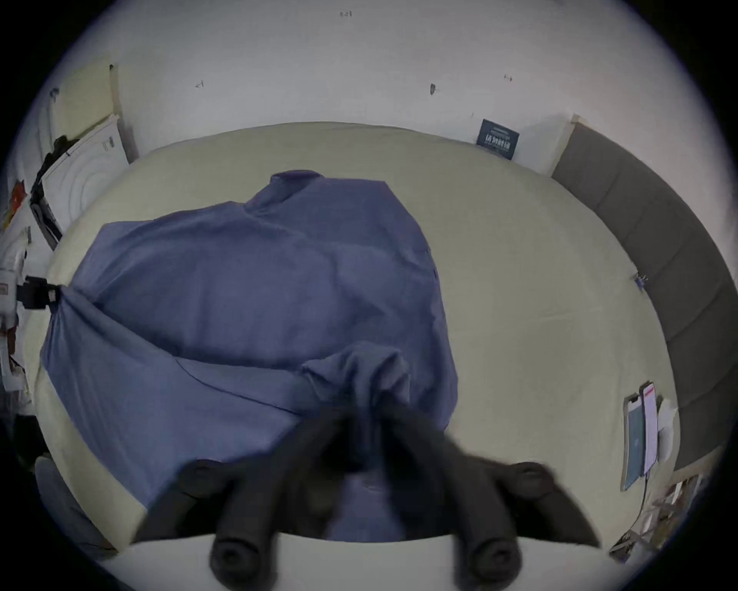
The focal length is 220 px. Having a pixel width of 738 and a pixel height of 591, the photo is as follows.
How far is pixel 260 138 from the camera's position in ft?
1.57

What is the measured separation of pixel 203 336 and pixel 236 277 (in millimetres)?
59

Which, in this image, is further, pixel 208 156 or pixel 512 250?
pixel 208 156

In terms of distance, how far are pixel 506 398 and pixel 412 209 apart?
0.800 feet

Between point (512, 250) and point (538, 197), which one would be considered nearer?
point (512, 250)

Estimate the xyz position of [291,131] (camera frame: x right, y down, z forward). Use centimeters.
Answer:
(-24.3, -51.4, 52.6)

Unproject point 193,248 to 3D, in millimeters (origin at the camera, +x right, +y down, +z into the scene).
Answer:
(-182, -49, 175)

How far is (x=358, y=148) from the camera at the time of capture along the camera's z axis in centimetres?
41.7

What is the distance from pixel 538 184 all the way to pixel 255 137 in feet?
2.89

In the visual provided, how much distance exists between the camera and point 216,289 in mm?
161

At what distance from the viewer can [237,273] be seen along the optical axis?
6.69 inches

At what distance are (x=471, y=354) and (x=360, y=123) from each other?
0.84m

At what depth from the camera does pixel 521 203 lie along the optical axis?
351 mm

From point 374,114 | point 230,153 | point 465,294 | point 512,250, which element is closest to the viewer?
point 465,294

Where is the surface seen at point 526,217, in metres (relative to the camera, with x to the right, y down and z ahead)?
(0.286, -0.143, 0.316)

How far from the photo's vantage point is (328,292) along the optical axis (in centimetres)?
17.0

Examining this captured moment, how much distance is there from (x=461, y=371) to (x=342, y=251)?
0.14 m

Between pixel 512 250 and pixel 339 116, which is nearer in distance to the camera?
pixel 512 250

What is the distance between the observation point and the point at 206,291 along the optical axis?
15.9cm

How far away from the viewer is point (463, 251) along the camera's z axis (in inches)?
9.26

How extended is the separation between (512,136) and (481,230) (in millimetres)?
775

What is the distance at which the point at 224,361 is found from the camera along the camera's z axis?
0.459ft

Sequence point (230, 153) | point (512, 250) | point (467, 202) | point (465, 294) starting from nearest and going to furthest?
point (465, 294), point (512, 250), point (467, 202), point (230, 153)
